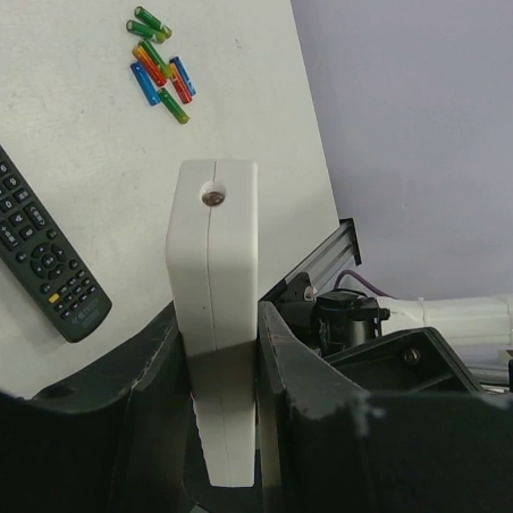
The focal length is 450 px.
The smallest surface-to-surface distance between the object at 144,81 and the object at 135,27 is 3 centimetres.
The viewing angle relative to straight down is 56 deg.
